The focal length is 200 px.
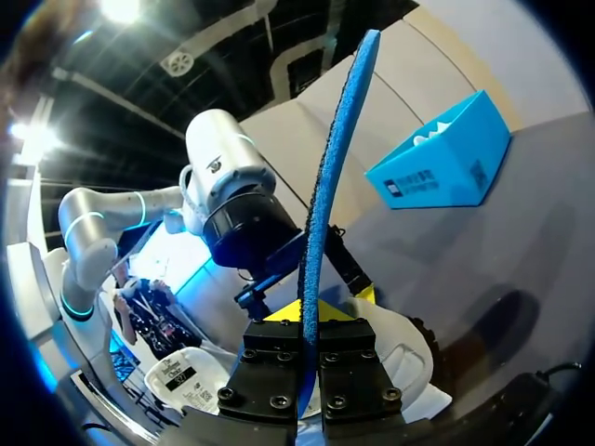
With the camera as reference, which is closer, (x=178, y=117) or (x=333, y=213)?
(x=333, y=213)

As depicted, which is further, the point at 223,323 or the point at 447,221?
the point at 223,323

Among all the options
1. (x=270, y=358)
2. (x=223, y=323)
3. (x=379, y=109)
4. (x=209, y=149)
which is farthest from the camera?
(x=223, y=323)

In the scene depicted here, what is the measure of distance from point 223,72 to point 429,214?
4387mm

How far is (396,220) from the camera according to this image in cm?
49.4

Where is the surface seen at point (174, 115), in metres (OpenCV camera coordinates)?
(-2.771, -2.299, 2.756)

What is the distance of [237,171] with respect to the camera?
206 mm

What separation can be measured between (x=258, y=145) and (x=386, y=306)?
1.587m

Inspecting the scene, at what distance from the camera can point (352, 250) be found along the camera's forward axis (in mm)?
564

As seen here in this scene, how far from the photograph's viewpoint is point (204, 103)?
3066mm

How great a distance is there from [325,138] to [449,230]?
5.565 feet

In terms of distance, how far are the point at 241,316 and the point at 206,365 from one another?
1993 mm

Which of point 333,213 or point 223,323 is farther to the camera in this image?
point 223,323

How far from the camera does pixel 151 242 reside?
1597 millimetres

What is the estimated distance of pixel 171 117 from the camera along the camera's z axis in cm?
273.7

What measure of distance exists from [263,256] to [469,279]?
239mm

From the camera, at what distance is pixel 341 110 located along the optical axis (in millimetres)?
64

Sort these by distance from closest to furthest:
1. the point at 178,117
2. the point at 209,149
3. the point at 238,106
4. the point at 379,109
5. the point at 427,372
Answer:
1. the point at 427,372
2. the point at 209,149
3. the point at 379,109
4. the point at 178,117
5. the point at 238,106

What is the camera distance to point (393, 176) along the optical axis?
44.4cm

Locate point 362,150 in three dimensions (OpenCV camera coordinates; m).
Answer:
(0.501, -0.757, 1.757)

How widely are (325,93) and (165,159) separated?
12.917ft

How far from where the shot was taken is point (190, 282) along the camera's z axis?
170.8cm

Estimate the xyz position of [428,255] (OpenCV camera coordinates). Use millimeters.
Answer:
(191, 45, 276)
